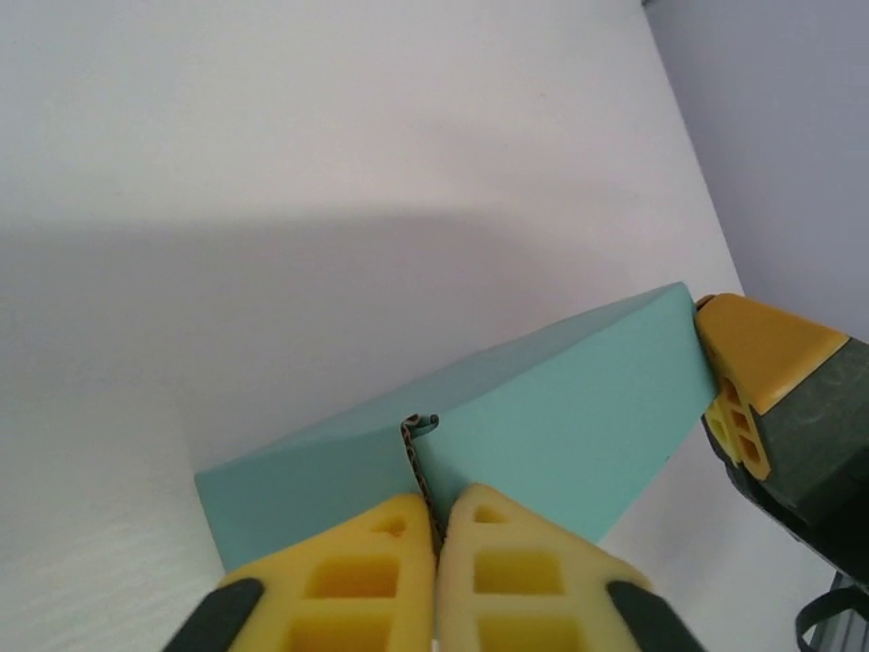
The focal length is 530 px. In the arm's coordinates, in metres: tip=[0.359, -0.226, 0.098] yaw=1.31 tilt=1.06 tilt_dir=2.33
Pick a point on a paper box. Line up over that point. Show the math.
Paper box: pixel (570, 421)
Spot straight below the gripper: (290, 526)
Error right in the picture ≈ 0.037 m
Error up in the picture ≈ 0.022 m
Picture right, in the arm's axes = (cos(yaw), sin(yaw)) = (cos(1.31), sin(1.31)) = (0.258, 0.966)
Picture up, in the arm's axes = (-sin(yaw), cos(yaw)) = (-0.966, 0.258)
Move = error right · picture right + error up · picture up = 0.037 · (0.258, 0.966) + 0.022 · (-0.966, 0.258) = (-0.012, 0.041) m
Target = tip + move = (0.359, -0.226) + (-0.012, 0.041) = (0.347, -0.185) m
Length of the move = √((-0.012)² + 0.041²) = 0.043 m
Lined up to begin with (within 0.02 m)? 0.043 ≥ 0.02, so no
